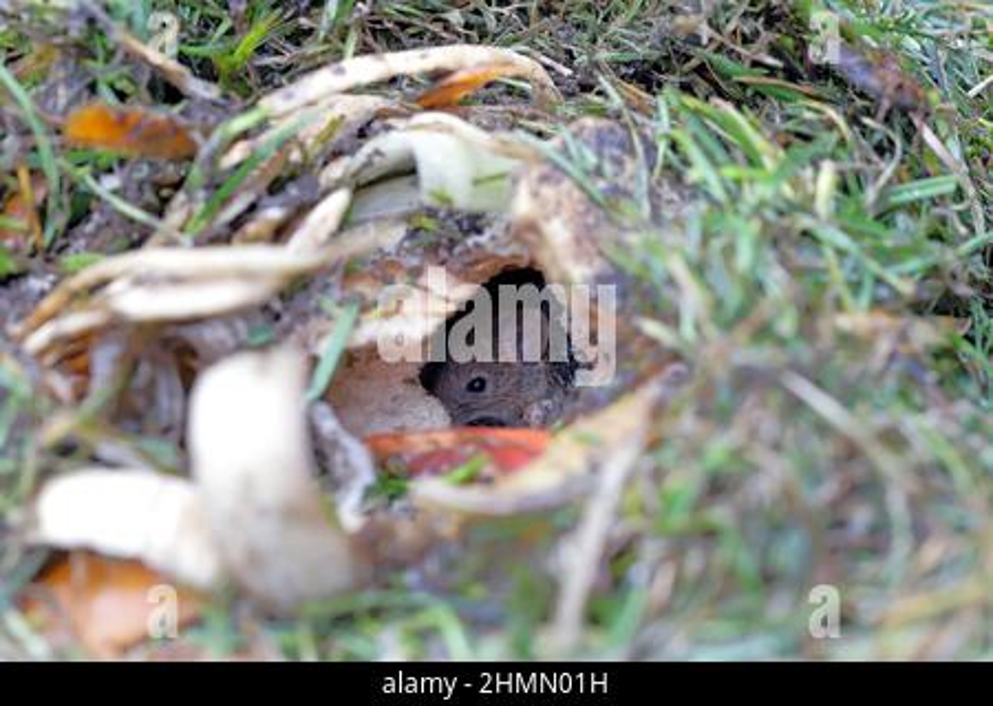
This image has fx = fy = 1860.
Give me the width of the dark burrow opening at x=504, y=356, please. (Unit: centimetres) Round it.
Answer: Looks like 3 centimetres.
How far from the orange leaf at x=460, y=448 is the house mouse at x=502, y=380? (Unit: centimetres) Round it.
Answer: Roughly 8 centimetres.
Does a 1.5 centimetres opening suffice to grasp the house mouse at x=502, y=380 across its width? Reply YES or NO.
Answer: NO
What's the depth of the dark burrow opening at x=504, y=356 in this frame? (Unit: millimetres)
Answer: 386 millimetres or so.
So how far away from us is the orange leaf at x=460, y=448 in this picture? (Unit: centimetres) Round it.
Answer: Maybe 33 centimetres.
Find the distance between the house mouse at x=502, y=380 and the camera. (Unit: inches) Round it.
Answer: The house mouse at x=502, y=380 sits about 16 inches away.
